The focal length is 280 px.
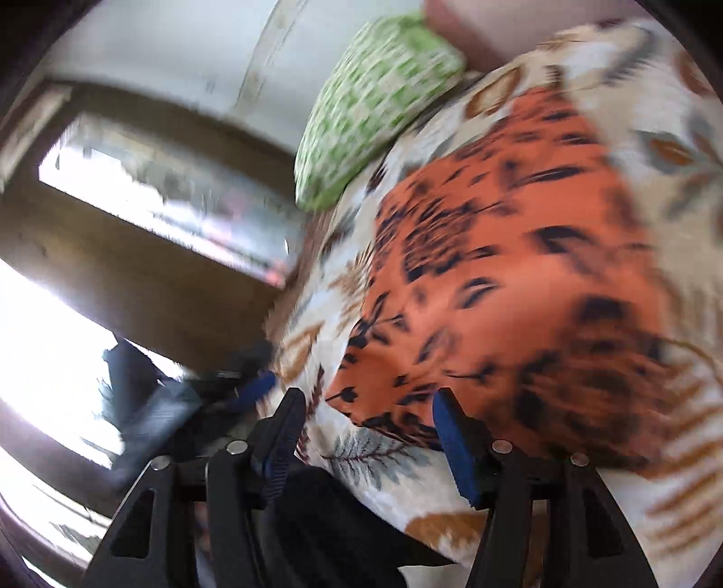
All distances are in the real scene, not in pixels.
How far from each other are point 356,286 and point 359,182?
0.321 meters

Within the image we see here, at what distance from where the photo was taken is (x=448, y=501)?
169mm

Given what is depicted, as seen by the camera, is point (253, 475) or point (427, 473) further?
point (427, 473)

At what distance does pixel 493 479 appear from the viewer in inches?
2.54

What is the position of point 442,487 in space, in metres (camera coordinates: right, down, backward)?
(0.058, 0.129, -0.179)

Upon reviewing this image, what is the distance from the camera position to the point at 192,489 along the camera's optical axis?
0.198 feet

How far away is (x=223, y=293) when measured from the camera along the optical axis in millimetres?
932

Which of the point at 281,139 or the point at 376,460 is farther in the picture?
the point at 281,139

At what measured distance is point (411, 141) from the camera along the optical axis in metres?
0.444

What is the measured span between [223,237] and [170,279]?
0.262m

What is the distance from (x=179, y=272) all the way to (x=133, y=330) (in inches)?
10.94

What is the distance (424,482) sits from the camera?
193 millimetres

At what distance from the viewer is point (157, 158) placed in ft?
2.457

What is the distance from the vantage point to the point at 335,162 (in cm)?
54.6

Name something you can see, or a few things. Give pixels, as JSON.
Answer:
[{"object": "window", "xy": [171, 212]}]

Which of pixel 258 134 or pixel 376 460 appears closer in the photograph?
pixel 376 460

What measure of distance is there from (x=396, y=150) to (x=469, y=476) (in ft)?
1.865

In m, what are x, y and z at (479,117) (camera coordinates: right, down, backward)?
(0.172, -0.303, -0.315)
